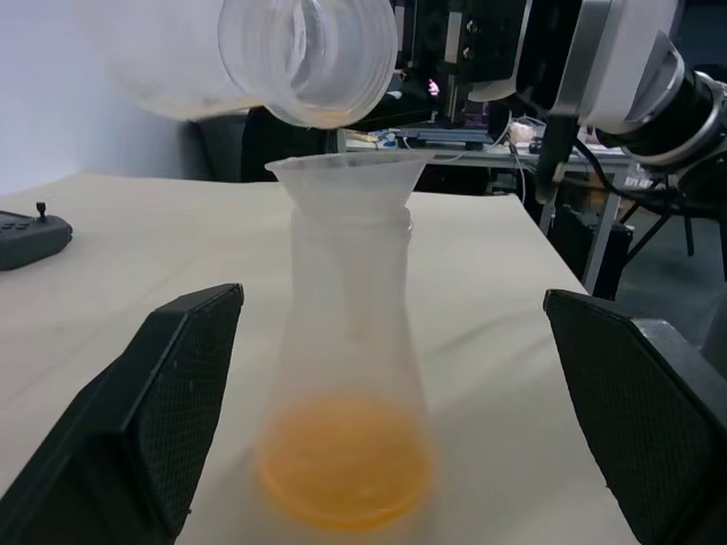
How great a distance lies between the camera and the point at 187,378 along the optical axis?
6.8 centimetres

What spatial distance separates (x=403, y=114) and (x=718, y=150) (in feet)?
0.73

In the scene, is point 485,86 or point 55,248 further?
point 55,248

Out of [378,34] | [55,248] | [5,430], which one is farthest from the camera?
[55,248]

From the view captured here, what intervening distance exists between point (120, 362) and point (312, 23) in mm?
128

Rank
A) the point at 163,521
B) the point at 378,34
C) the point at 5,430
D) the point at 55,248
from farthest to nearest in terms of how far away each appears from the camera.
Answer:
the point at 55,248
the point at 5,430
the point at 378,34
the point at 163,521

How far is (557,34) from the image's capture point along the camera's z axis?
163mm

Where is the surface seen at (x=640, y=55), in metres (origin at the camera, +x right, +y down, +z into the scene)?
(0.092, -0.073, 0.148)

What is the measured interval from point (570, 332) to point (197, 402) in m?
0.07

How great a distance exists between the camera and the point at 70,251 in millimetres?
499

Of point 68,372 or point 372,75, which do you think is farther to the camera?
point 68,372

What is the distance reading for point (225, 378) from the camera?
89 millimetres

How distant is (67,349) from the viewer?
320mm

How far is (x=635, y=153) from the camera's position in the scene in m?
0.29

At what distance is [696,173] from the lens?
0.948ft

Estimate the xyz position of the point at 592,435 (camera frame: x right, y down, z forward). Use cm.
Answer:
(4.2, 3.0, 8.1)

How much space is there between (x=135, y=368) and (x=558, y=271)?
19.46 inches

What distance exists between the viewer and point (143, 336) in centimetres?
6.9

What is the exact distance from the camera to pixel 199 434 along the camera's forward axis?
7.4 cm

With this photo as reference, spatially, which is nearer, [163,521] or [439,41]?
[163,521]

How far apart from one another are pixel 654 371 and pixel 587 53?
129 mm

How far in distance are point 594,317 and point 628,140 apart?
0.24 metres

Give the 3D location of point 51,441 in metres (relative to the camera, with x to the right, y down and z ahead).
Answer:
(-0.039, 0.022, 0.055)
